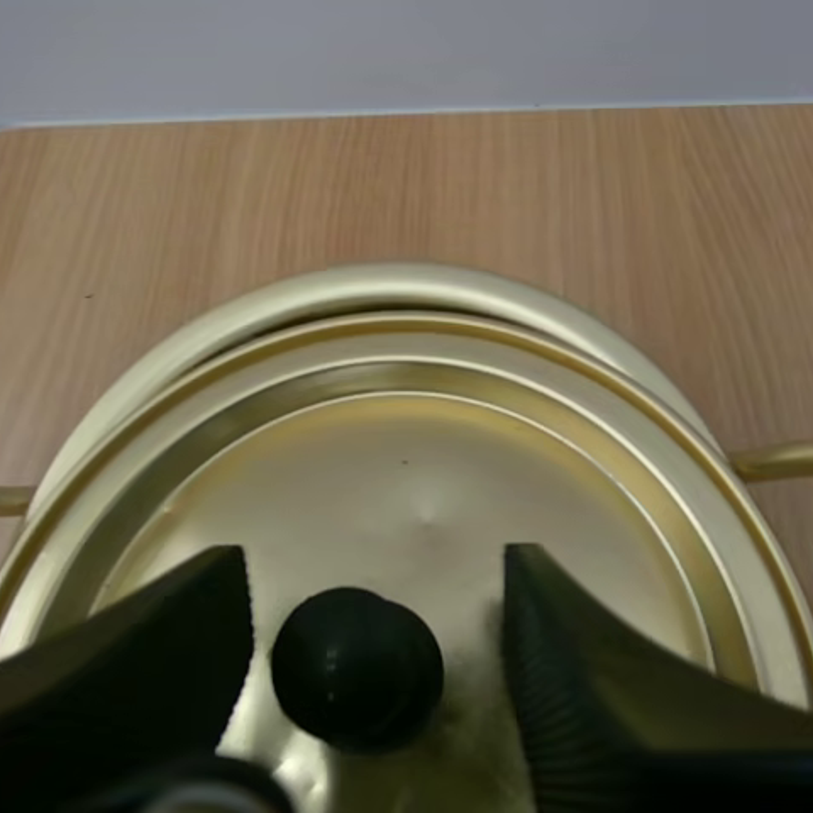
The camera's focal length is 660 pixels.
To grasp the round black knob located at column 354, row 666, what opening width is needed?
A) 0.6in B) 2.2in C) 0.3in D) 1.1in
D
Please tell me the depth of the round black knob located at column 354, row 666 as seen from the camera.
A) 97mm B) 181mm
A
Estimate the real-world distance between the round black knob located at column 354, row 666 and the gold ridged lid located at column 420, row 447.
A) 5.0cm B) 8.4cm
A
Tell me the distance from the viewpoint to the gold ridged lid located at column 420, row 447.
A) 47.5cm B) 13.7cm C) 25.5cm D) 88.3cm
B
